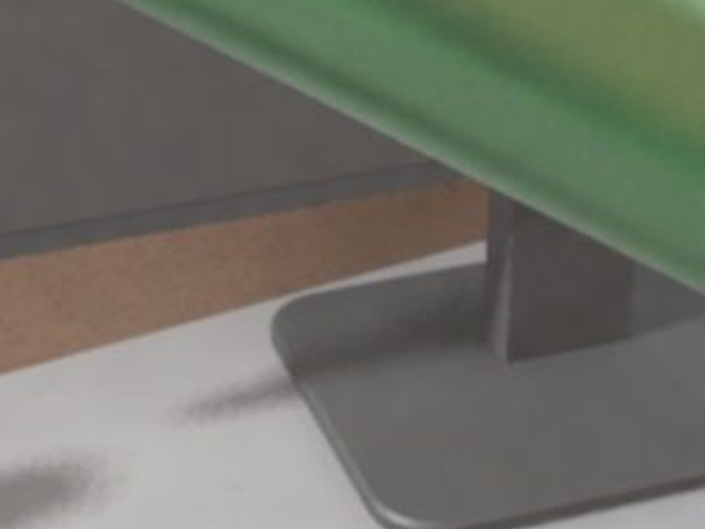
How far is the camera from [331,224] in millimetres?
964

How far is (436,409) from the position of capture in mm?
882

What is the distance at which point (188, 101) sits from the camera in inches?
30.92

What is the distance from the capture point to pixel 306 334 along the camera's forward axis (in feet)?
3.042

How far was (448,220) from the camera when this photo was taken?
994 millimetres

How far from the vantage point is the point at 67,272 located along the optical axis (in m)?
0.909
